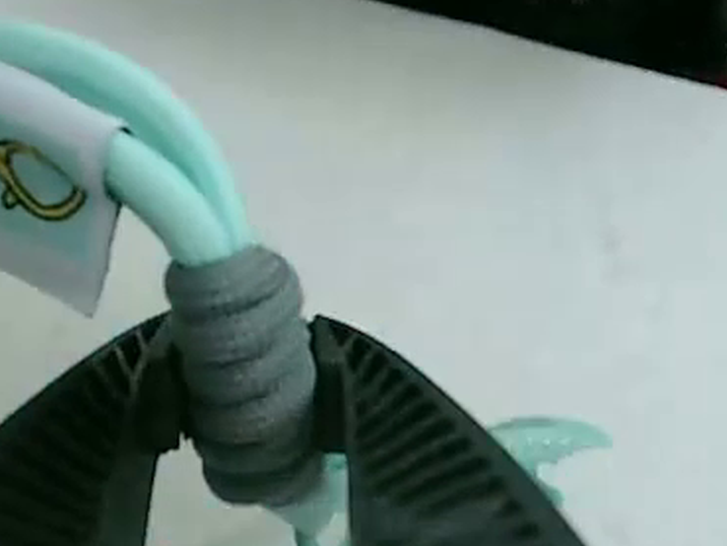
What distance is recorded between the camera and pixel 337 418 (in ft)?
0.414

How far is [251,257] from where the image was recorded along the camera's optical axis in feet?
0.398

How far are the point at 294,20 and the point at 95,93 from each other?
15.55 inches

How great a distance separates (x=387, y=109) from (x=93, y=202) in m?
0.370

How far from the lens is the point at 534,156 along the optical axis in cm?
46.7

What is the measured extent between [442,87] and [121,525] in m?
0.409

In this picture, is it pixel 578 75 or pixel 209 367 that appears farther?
pixel 578 75

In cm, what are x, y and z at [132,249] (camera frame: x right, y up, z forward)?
(-11.0, 1.1, 41.7)

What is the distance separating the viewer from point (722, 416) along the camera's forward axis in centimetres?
41.4

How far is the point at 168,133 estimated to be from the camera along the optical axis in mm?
117

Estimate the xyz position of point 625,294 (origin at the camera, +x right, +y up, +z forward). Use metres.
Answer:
(0.123, -0.010, 0.436)

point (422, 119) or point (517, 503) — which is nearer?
point (517, 503)

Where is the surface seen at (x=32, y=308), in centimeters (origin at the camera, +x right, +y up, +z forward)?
(-15.1, -1.7, 39.9)

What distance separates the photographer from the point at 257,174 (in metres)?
0.444

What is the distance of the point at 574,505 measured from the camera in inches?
15.29

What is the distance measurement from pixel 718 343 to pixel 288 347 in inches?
13.88

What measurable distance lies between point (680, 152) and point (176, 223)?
0.414 m

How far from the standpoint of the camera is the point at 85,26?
0.474 metres

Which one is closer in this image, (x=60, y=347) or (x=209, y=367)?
(x=209, y=367)

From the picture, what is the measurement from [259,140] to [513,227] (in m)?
0.136

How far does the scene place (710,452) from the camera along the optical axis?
406mm
